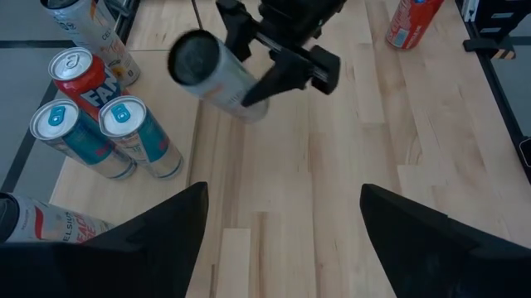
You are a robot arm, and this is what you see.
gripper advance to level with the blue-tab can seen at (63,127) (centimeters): 17.8
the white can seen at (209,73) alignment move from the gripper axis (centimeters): left 6.3, up 3.9
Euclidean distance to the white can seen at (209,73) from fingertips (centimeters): 17.1
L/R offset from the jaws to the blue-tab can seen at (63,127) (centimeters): left 22.8
